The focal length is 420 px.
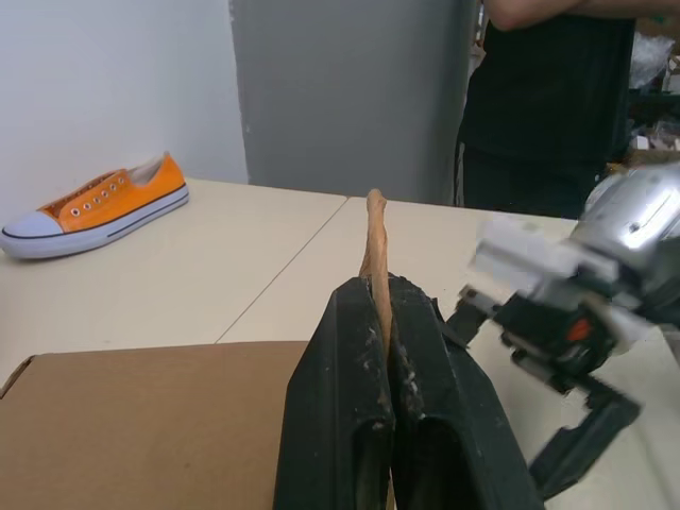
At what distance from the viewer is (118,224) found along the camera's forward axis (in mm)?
540

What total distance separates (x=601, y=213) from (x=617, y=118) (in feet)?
2.681

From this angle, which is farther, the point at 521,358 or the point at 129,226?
the point at 129,226

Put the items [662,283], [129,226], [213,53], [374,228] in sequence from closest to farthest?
1. [374,228]
2. [662,283]
3. [129,226]
4. [213,53]

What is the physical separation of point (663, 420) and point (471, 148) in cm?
77.1

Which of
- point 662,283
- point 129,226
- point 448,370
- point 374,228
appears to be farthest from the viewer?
point 129,226

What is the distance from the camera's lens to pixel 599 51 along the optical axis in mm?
817

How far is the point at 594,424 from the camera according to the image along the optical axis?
0.601ft

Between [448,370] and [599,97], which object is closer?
[448,370]

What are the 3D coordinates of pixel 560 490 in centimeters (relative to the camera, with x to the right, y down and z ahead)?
(9.3, 9.9, 17.5)

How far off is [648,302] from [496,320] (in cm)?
6.9

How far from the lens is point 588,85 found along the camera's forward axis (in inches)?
32.80

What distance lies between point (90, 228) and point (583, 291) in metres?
0.530

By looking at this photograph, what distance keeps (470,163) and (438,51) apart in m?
0.257

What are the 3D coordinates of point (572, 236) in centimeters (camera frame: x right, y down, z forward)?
(12.3, -1.1, 22.0)

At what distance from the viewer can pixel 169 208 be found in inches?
24.29

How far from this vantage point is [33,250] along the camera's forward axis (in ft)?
1.565

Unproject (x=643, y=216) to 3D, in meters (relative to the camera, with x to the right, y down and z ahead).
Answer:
(0.148, -0.020, 0.202)

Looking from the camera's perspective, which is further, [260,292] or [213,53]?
[213,53]

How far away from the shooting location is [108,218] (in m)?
0.534

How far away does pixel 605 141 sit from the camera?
0.861 meters

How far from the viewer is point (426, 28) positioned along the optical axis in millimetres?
849

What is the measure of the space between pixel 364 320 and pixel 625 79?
1.030 metres
